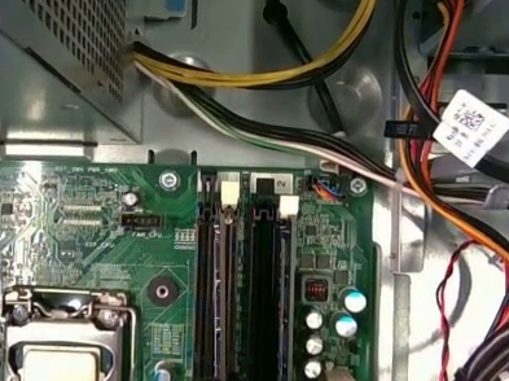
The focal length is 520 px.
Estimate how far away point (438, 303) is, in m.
0.199
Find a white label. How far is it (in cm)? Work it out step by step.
Pixel: (472, 127)
Edges: (444, 112), (494, 145)
Size in pixels = √((494 − 444)² + (145 − 112)²) = 60 px
Physical size ≈ 1.3 cm
Depth = focal length × physical size / size in pixels = 520 × 1.3 / 60 = 11.3 cm
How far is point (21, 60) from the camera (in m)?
0.094
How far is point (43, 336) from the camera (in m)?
0.197
